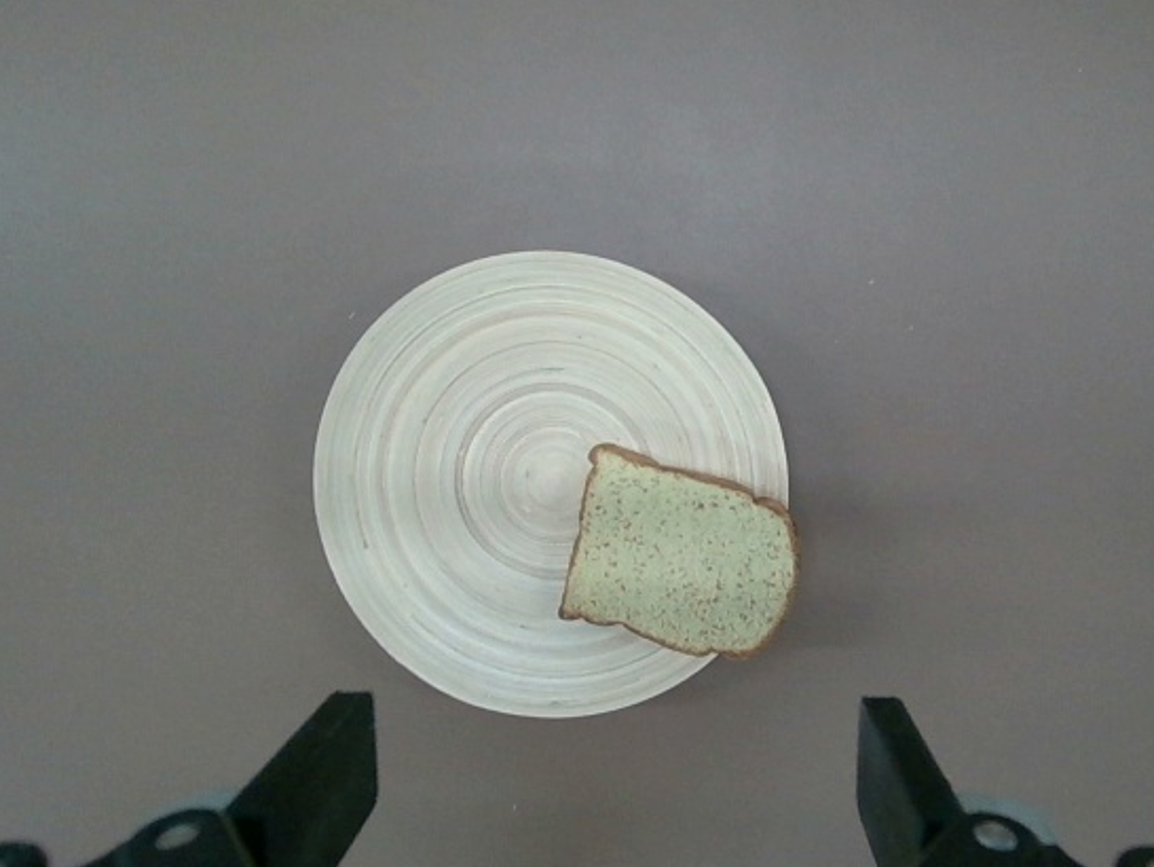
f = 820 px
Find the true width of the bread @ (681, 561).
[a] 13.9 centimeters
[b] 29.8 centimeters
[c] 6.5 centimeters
a
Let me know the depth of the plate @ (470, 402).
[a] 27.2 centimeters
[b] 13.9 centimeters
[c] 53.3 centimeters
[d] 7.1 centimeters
c
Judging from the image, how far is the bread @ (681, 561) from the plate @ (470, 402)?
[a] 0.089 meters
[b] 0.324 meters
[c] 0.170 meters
c
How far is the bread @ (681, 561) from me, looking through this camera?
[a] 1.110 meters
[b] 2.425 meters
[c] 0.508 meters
c
